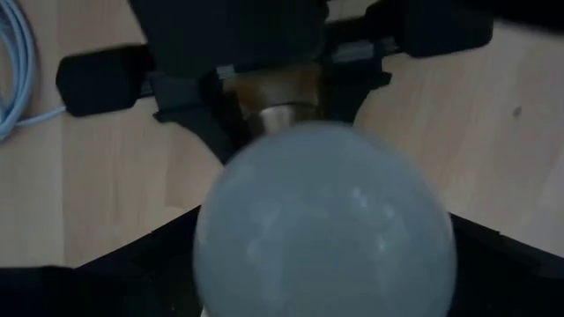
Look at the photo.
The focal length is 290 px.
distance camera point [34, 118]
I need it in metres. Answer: 0.219 m
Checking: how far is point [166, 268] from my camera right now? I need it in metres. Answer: 0.066 m
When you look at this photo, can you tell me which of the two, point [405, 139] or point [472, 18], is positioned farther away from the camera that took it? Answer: point [405, 139]
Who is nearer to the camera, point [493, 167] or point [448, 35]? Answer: point [448, 35]
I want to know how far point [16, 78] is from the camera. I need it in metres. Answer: 0.210 m
